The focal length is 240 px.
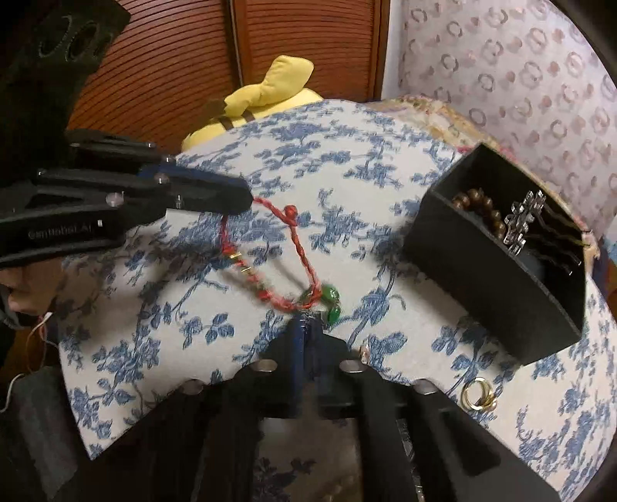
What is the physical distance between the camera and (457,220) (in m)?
0.10

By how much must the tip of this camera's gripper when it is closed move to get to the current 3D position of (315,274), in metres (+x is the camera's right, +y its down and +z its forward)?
(0.004, -0.028, 0.019)

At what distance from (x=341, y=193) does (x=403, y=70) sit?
2.19 meters

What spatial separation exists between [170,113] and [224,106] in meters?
0.31

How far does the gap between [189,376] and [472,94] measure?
84.29 inches

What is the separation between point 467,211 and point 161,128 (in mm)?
804

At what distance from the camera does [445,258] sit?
123mm

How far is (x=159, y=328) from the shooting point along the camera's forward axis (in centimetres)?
12.9

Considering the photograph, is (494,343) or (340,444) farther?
(494,343)

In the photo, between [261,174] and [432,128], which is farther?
[432,128]

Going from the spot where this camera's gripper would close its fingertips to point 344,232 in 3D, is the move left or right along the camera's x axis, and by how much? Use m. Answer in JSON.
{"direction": "right", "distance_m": 0.026}

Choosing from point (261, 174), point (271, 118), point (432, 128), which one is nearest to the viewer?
point (261, 174)

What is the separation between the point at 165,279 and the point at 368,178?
18.7 centimetres

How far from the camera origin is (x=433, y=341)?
0.12m

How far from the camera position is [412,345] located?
121mm

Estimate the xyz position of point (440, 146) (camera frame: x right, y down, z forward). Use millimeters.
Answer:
(170, -145, 242)

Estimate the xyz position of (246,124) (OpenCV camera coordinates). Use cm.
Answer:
(-8.3, -18.4, 27.7)

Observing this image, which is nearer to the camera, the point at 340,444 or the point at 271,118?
the point at 340,444

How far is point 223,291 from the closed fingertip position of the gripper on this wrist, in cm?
5.9

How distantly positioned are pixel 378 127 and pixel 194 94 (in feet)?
2.10

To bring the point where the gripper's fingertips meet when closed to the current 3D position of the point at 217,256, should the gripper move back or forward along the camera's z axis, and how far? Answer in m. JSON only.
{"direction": "forward", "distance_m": 0.029}

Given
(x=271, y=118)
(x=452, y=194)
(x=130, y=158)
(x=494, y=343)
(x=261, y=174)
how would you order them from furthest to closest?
(x=271, y=118)
(x=261, y=174)
(x=452, y=194)
(x=494, y=343)
(x=130, y=158)

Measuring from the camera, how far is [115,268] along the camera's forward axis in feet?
0.51

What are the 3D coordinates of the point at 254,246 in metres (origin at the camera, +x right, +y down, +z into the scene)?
(-0.037, -0.010, 0.162)

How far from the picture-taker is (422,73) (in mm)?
1334

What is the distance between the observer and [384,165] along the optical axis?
8.41 inches

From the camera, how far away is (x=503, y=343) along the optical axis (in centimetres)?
10.9
